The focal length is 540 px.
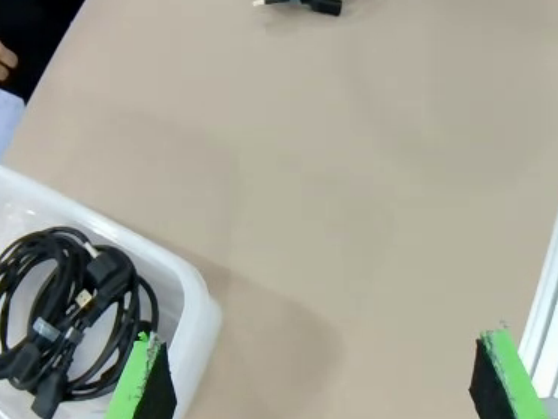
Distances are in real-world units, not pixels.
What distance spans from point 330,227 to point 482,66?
0.709 feet

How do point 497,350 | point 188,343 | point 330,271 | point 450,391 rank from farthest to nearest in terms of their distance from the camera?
point 330,271 → point 450,391 → point 188,343 → point 497,350

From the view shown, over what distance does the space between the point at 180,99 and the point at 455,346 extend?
36.5cm

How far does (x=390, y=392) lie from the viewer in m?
0.431

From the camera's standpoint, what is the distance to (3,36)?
30.47 inches

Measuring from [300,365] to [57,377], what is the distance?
0.211 metres

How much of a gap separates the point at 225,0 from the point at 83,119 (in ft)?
0.689

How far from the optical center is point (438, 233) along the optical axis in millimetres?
458

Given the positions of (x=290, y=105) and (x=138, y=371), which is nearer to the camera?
(x=138, y=371)

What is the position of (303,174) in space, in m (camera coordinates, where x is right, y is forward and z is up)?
(0.023, 0.504, 0.032)

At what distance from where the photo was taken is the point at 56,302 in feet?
1.399

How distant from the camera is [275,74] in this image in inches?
21.33

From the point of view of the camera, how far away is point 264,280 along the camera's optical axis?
485 millimetres

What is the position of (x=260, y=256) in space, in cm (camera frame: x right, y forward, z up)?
(-1.7, 49.3, -4.2)

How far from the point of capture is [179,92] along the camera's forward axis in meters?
0.565

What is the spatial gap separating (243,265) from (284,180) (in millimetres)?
86

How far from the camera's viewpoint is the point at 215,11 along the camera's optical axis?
586mm

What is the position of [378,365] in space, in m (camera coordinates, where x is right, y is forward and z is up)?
(0.083, 0.440, -0.131)

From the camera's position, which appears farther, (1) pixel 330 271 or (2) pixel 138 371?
(1) pixel 330 271

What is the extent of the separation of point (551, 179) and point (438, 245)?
0.121 m

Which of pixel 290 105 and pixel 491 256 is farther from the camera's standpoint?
pixel 290 105

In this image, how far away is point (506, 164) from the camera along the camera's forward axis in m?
0.460

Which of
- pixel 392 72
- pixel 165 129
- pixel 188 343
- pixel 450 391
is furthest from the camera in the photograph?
pixel 165 129
